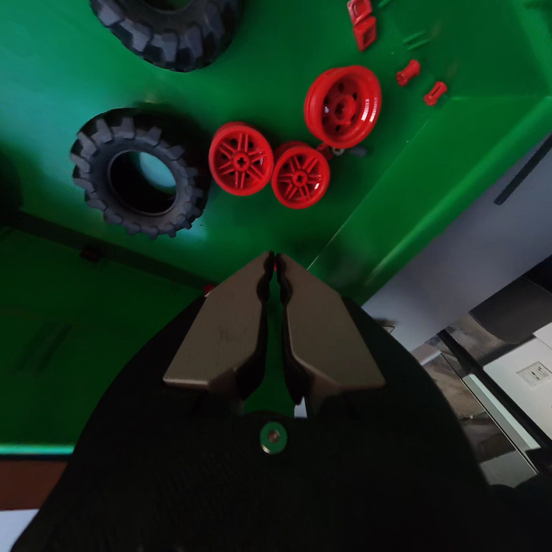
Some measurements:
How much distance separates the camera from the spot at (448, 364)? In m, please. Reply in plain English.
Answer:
The photo places the spot at (448, 364) at a depth of 1.94 m.
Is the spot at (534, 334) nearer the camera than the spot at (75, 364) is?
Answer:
no
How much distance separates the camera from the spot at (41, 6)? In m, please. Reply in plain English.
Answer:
Along the camera's viewing axis, the spot at (41, 6) is 0.09 m out.
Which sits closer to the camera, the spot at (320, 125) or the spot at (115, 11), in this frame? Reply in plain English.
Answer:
Checking the spot at (320, 125) against the spot at (115, 11), the one with less depth is the spot at (115, 11).
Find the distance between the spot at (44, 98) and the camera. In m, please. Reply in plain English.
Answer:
In camera coordinates, the spot at (44, 98) has a depth of 0.10 m.
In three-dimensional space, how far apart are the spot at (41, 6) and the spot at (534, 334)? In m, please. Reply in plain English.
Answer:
Going straight from the spot at (41, 6) to the spot at (534, 334) covers 2.67 m.
